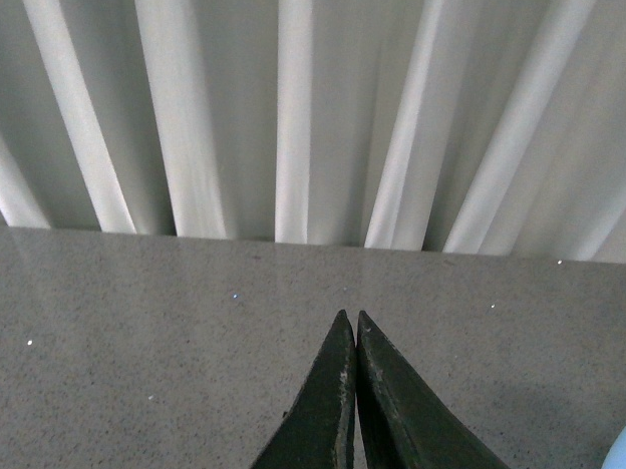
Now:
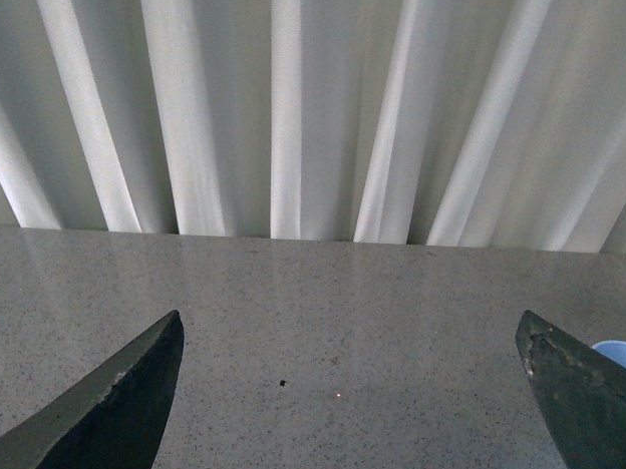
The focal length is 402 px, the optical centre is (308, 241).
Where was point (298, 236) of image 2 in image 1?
[305, 239]
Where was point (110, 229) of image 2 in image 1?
[103, 230]
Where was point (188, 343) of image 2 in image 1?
[182, 364]
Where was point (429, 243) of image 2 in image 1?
[447, 249]
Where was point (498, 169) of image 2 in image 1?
[526, 173]
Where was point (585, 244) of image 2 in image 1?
[618, 253]
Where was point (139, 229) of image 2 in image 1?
[134, 230]
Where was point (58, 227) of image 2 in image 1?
[47, 227]
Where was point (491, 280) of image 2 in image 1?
[514, 294]
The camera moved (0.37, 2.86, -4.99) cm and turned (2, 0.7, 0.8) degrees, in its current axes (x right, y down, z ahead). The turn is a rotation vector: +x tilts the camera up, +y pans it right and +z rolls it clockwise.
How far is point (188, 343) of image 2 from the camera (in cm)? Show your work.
In image 1: (182, 364)
Lens distortion: small
With the camera's turn undone = (182, 364) rotated by (-2, -0.7, -0.8) degrees = (177, 382)
Parallax in y = 382 - 343 = 39 px
Pixels from centre = 382 - 241 = 141 px
Depth = (focal length · move down - pixels from centre · move ahead) / parallax = (402 · 2.86 - 141 · (-4.99)) / 39 = (1149.72 - (-703.59)) / 39 = 1853.31 / 39 = 47.5 cm
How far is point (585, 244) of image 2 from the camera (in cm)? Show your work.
In image 1: (618, 253)
Lens distortion: small
With the camera's turn undone = (618, 253) rotated by (-2, -0.7, -0.8) degrees = (611, 263)
Parallax in x = 611 - 585 = 26 px
Pixels from centre = 611 - 308 = 303 px
Depth = (focal length · move right - pixels from centre · move ahead) / parallax = (402 · 0.37 - 303 · (-4.99)) / 26 = (148.74 - (-1511.97)) / 26 = 1660.71 / 26 = 63.9 cm
